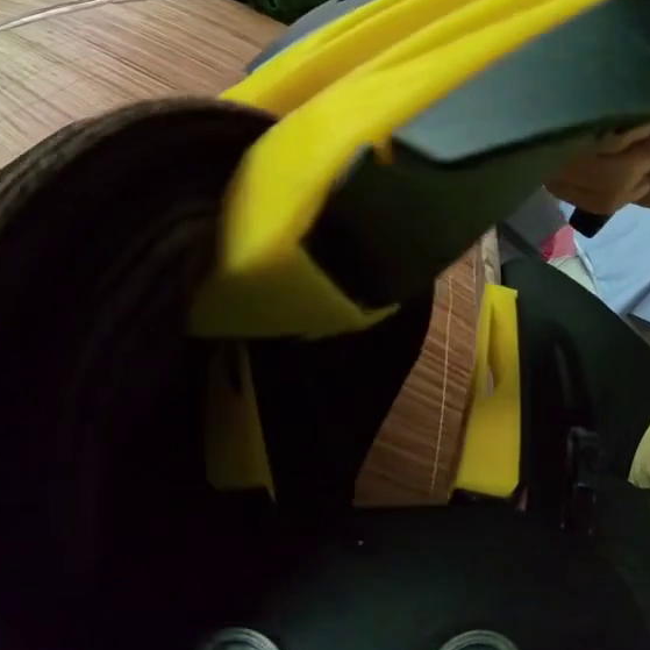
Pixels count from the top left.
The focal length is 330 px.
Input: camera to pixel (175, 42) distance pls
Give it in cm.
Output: 35.4 cm.
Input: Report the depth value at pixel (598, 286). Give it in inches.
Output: I'd say 39.1 in.
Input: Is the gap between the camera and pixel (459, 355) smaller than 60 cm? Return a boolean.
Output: True
